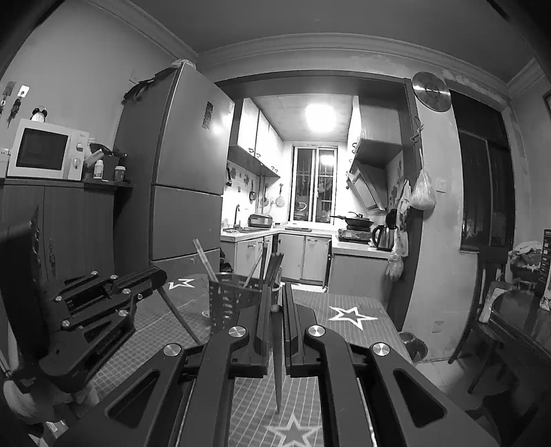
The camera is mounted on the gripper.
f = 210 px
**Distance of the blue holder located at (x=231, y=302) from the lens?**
15.2 in

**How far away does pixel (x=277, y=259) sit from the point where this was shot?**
13.2 in

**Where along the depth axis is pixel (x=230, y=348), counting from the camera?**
2.8 in

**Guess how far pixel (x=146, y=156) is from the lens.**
34.1 in

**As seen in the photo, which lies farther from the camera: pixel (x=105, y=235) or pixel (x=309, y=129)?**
pixel (x=309, y=129)

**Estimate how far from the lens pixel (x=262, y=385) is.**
11.1 in

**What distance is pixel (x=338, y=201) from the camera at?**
134.6 in

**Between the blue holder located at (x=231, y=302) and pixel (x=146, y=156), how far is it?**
35.1 in

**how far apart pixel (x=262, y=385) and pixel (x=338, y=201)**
134.5 in

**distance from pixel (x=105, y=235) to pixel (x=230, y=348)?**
43.0 in

